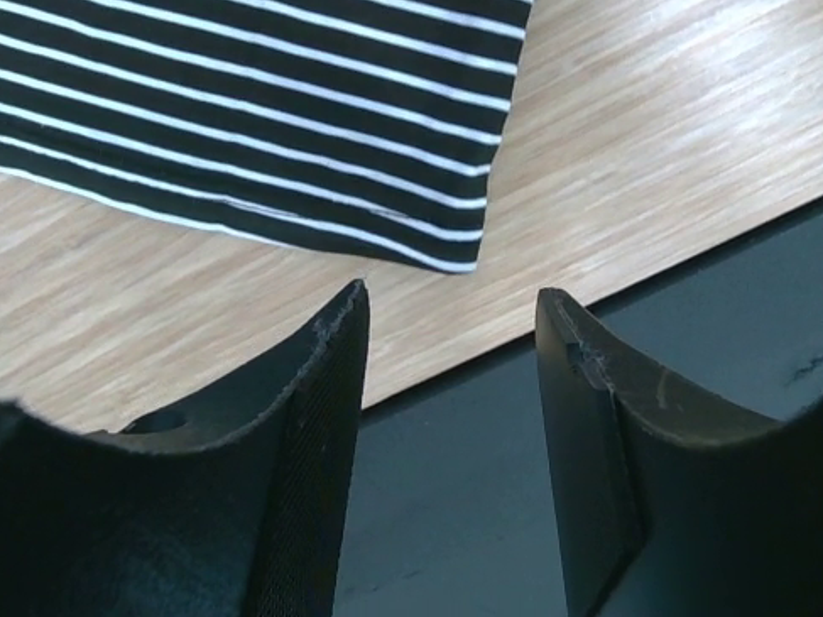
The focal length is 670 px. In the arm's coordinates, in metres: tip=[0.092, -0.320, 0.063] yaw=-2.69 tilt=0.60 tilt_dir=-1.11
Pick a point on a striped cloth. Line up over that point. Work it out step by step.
Striped cloth: at (242, 22)
Where the gripper would land: (459, 235)
Error right in the image ≈ -0.059 m
Error up in the image ≈ 0.061 m
Image right, in the arm's axes = (cos(yaw), sin(yaw)) = (cos(-2.69), sin(-2.69)) = (-0.900, -0.436)
Image up, in the arm's axes = (-sin(yaw), cos(yaw)) = (0.436, -0.900)
Move = error right * image right + error up * image up = -0.059 * (-0.900, -0.436) + 0.061 * (0.436, -0.900) = (0.080, -0.029) m
Target = tip + move = (0.092, -0.320) + (0.080, -0.029) = (0.172, -0.349) m
Length of the move = sqrt(0.080^2 + (-0.029)^2) = 0.085 m
Already lined up (within 0.02 m)? 0.085 >= 0.02, so no
